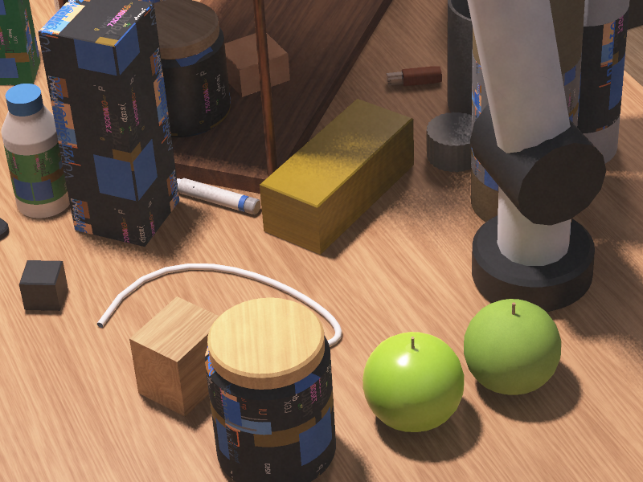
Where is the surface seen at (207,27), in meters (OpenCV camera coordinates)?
(-0.100, -0.188, 1.465)

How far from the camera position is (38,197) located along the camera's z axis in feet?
4.73

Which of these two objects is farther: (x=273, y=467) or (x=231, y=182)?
(x=231, y=182)

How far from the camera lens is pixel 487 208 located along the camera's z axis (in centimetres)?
141.1

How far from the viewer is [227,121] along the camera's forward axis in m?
1.52

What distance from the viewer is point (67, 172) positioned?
1398 millimetres

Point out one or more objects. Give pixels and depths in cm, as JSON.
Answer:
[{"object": "bottle", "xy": [34, 153], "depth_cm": 141.3}]

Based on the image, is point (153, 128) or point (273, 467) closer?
point (273, 467)

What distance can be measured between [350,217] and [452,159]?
11.7 cm

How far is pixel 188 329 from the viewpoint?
1.25m

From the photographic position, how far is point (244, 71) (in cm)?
153.8

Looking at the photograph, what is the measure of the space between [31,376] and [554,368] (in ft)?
1.34

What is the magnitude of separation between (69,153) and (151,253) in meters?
0.11

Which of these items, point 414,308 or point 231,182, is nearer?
point 414,308

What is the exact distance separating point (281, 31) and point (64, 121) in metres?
0.34

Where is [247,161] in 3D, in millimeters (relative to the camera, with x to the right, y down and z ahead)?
(-66, -71, 1478)

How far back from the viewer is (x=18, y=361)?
131.7cm

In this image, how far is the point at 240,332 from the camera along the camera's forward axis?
1155mm
